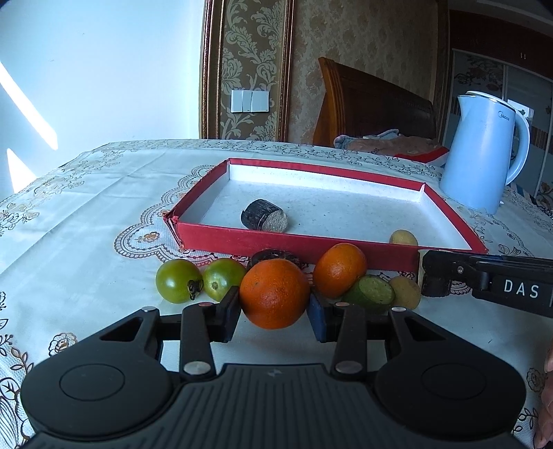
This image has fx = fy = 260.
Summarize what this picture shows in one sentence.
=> A black gripper is at an orange, round fruit-like object on a table with a patterned cloth, near other round green and orange items, a red-rimmed tray with a white inside and a light blue jug.
Need to know the nearer one: the spot at pixel [297, 424] or the spot at pixel [331, 249]. Answer in a sentence.
=> Measured from the camera, the closer of the spot at pixel [297, 424] and the spot at pixel [331, 249] is the spot at pixel [297, 424].
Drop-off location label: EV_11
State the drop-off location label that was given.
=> EV_11
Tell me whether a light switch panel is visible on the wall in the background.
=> Yes, there is a white switch panel on the patterned wall.
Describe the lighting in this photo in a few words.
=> Bright, with sunlight on the wall
